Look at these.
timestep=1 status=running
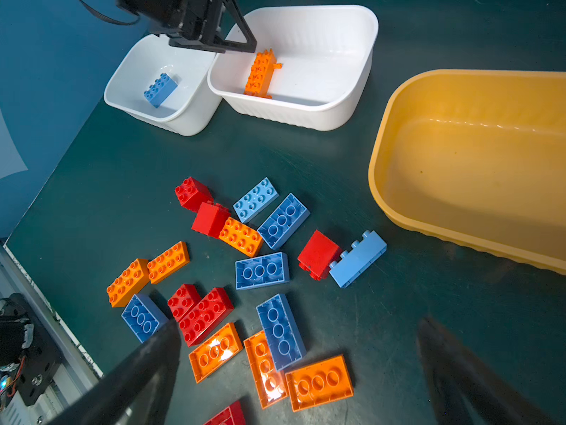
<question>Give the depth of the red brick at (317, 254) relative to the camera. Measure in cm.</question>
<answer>27.1 cm</answer>
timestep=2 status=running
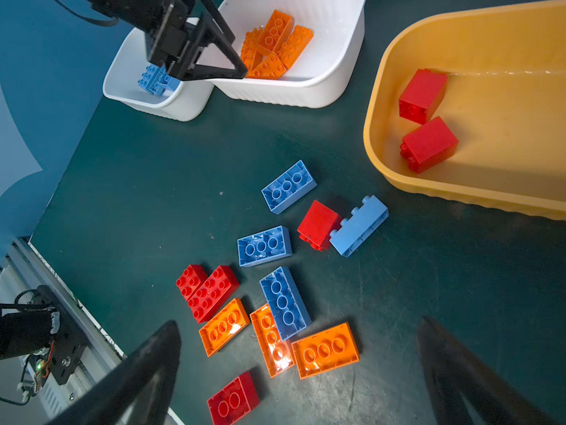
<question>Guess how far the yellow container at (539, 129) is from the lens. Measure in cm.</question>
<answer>22.1 cm</answer>
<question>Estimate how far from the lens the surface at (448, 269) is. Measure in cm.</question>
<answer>22.8 cm</answer>
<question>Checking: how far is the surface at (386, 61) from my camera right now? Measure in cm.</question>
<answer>23.6 cm</answer>
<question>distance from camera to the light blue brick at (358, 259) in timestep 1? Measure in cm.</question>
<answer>25.2 cm</answer>
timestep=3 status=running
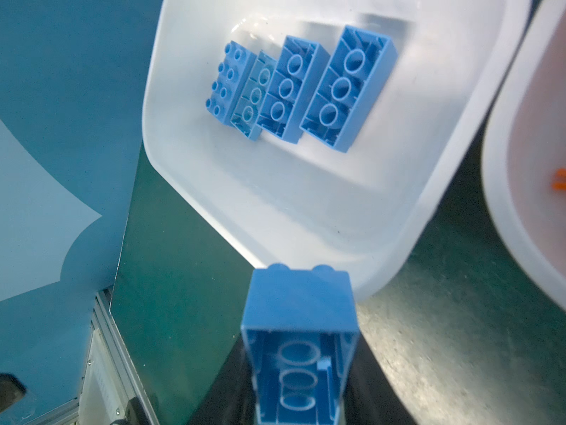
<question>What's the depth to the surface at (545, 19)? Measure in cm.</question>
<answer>6.2 cm</answer>
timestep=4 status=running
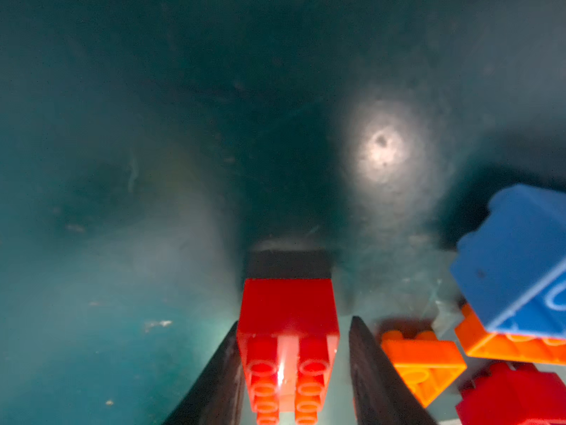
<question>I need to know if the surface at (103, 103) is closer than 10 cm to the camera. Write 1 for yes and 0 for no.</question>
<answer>1</answer>
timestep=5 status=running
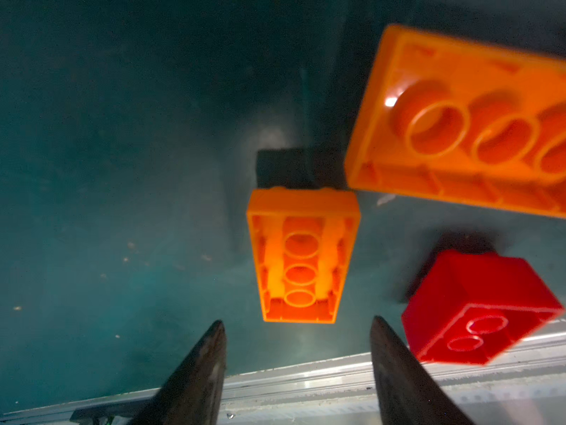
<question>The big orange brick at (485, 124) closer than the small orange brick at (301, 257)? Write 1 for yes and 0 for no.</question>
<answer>1</answer>
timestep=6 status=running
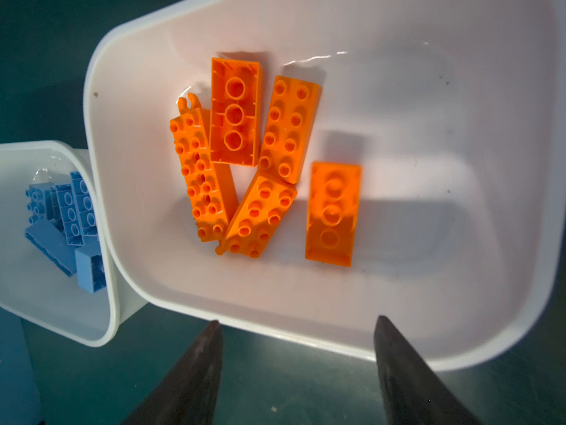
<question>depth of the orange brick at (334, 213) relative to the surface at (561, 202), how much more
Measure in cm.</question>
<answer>6.8 cm</answer>
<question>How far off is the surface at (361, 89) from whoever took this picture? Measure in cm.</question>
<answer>14.9 cm</answer>
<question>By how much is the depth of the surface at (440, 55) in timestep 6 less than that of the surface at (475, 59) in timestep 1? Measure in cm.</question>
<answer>17.3 cm</answer>
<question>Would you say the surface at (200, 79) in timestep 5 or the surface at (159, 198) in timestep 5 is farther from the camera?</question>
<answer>the surface at (159, 198) in timestep 5</answer>
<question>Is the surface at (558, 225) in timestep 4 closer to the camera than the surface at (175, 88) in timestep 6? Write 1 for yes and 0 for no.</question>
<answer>1</answer>
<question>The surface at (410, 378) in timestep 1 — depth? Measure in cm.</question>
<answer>23.4 cm</answer>
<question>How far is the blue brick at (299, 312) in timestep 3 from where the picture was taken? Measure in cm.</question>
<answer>6.8 cm</answer>
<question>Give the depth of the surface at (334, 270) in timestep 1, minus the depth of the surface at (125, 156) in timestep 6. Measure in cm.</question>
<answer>8.8 cm</answer>
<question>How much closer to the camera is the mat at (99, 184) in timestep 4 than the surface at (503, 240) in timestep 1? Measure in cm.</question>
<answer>17.0 cm</answer>
